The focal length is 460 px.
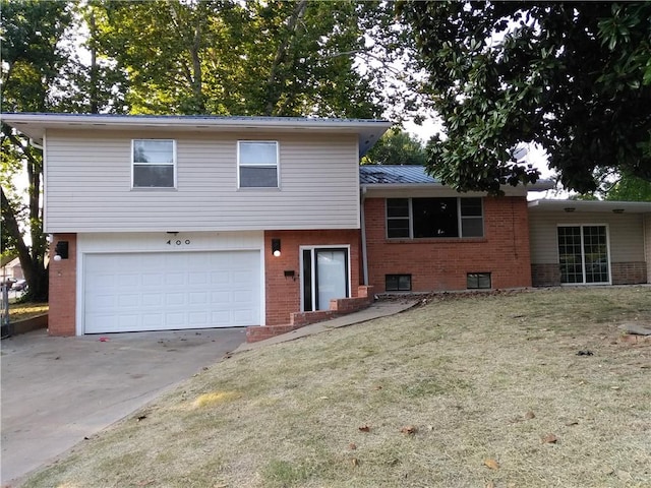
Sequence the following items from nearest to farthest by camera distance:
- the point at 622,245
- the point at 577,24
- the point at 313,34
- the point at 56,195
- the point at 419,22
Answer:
the point at 577,24 → the point at 419,22 → the point at 56,195 → the point at 622,245 → the point at 313,34

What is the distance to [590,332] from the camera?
5.56 metres

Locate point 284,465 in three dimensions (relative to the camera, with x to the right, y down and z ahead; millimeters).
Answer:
(-287, 1543, 3178)

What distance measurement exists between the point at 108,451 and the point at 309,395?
187cm

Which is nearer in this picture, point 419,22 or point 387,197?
point 419,22

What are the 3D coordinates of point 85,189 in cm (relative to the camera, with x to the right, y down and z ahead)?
(-579, -132, 1102)

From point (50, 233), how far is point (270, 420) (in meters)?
9.25

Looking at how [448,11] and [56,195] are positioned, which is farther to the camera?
[56,195]

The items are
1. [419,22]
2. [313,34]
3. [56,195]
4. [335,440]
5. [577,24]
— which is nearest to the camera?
[335,440]

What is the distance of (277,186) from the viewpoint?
11.6 meters

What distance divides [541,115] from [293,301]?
7.39m

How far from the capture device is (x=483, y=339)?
19.4ft

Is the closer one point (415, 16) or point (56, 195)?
point (415, 16)

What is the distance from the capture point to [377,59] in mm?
18828

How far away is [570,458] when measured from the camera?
9.17 ft

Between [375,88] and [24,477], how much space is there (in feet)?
59.2

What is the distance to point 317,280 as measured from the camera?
1190 centimetres

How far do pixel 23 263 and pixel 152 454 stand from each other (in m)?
18.0

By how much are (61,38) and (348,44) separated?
11591mm

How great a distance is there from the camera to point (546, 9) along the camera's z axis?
18.9 feet

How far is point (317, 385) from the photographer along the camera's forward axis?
4895 millimetres

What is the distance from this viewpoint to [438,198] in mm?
12891

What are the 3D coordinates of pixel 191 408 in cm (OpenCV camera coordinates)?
(-145, 178, 493)
